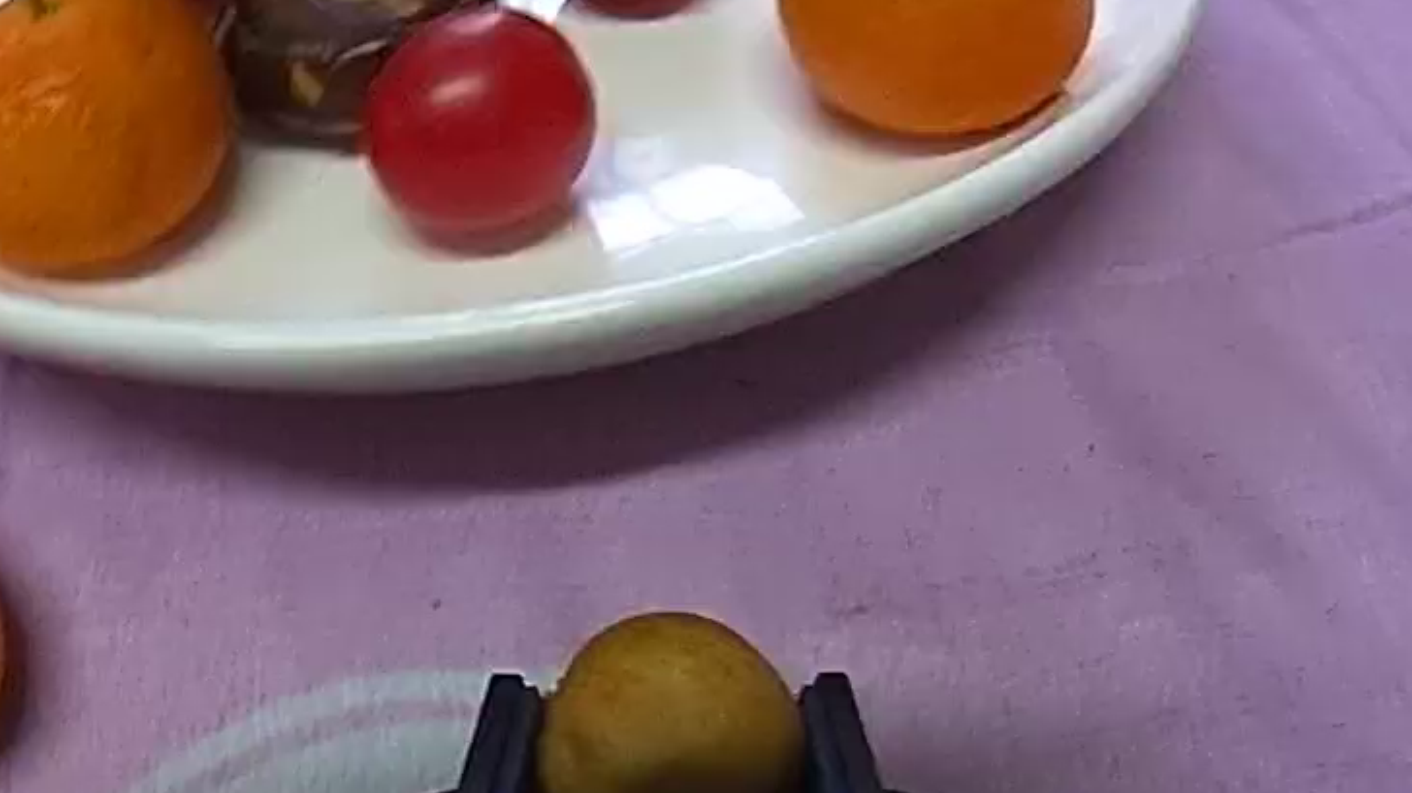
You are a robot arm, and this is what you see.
- width (the red tomato at pixel <481, 111>): 1.1 inches.
- depth reading for the yellow-green fruit at pixel <675, 724>: 4.1 inches.
- estimated depth of the red tomato at pixel <481, 111>: 5.5 inches.
